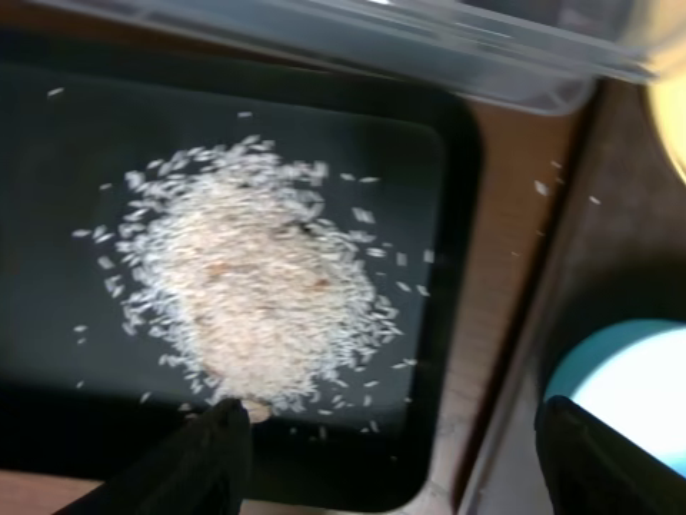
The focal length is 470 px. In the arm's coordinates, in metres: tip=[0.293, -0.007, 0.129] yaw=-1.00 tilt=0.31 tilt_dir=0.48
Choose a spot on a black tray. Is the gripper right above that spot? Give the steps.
Black tray: at (29, 148)
Spot straight below the gripper: (379, 285)
Error right in the image ≈ -0.166 m
Error up in the image ≈ 0.065 m
Image right, in the arm's axes = (cos(yaw), sin(yaw)) = (cos(-1.00), sin(-1.00)) = (0.540, -0.841)
Image up, in the arm's axes = (-sin(yaw), cos(yaw)) = (0.841, 0.540)
Move = error right × image right + error up × image up = -0.166 × (0.540, -0.841) + 0.065 × (0.841, 0.540) = (-0.035, 0.175) m
Target = tip + move = (0.293, -0.007) + (-0.035, 0.175) = (0.258, 0.168) m
Distance to move = √((-0.035)² + 0.175²) = 0.178 m
Lined up (within 0.02 m)? 0.178 ≥ 0.02, so no
